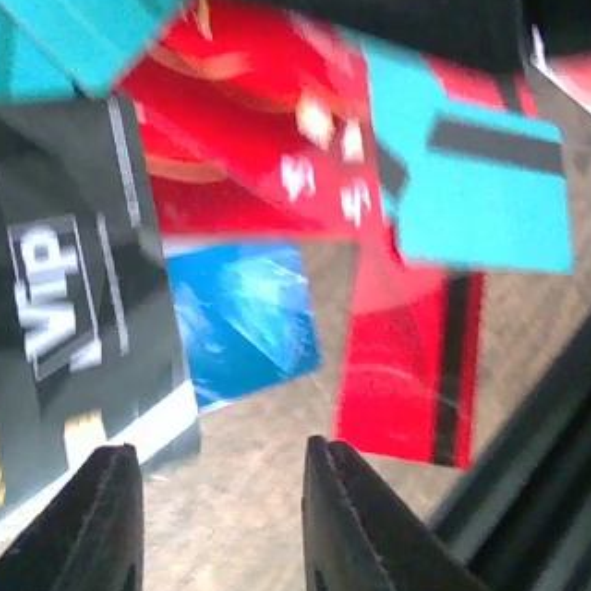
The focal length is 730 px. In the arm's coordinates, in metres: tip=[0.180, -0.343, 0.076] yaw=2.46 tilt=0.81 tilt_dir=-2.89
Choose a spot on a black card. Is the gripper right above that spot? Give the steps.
Black card: pixel (37, 309)
Going straight down, the gripper lands at: (53, 441)
Offset right in the image ≈ -0.006 m
Offset up in the image ≈ 0.028 m
Image right, in the arm's axes = (cos(yaw), sin(yaw)) = (cos(2.46), sin(2.46)) = (-0.777, 0.630)
Image up, in the arm's axes = (-sin(yaw), cos(yaw)) = (-0.630, -0.777)
Move = offset right × image right + offset up × image up = -0.006 × (-0.777, 0.630) + 0.028 × (-0.630, -0.777) = (-0.013, -0.026) m
Target = tip + move = (0.180, -0.343) + (-0.013, -0.026) = (0.167, -0.369) m
Length of the move = √((-0.013)² + (-0.026)²) = 0.029 m
Lined up (within 0.02 m)? 0.029 ≥ 0.02, so no
